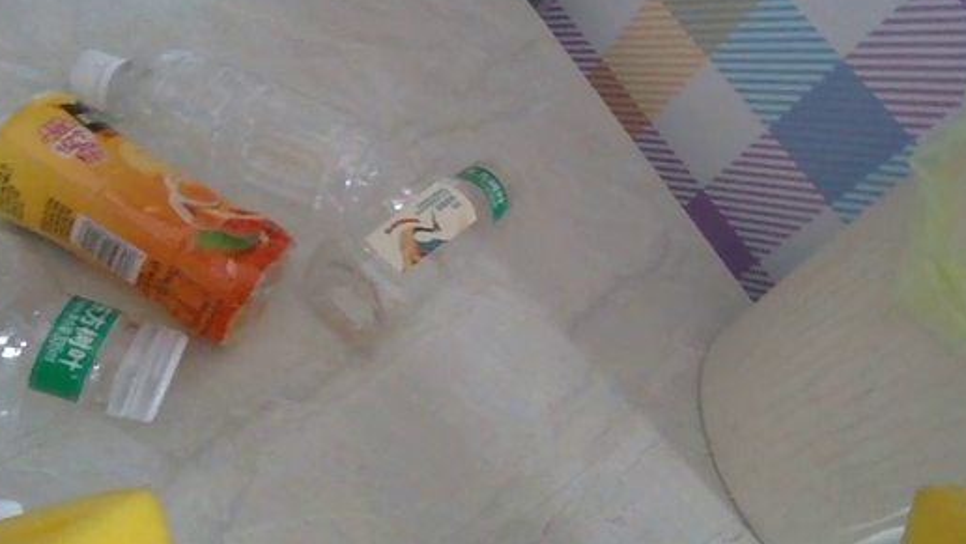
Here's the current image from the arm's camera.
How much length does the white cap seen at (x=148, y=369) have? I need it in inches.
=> 1.5 in end to end.
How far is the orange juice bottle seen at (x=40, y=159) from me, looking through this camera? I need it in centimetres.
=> The orange juice bottle seen at (x=40, y=159) sits about 30.7 cm away.
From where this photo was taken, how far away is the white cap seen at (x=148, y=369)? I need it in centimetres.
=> Maybe 29.3 cm.
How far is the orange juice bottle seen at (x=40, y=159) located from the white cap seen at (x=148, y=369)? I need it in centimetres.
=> That's roughly 10.2 cm.
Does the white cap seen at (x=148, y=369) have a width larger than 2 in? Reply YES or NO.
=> NO.
